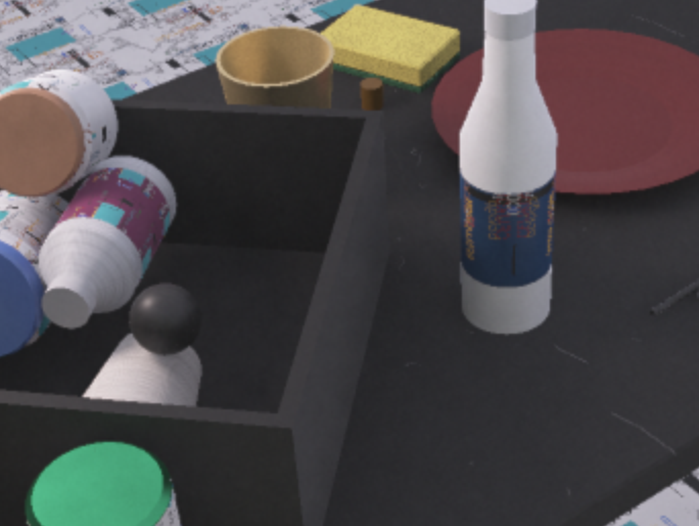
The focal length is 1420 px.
Seen from the camera, the sponge at (391, 48) lies at a depth of 47in.
Comparing how far the bottle at (105, 240) and the spot at (683, 46) are from the camera, the nearer is the bottle at (105, 240).
The nearer to the camera, of the spot at (303, 203) and the spot at (597, 54), is the spot at (303, 203).
The spot at (7, 361) appears at a camera distance of 38in.
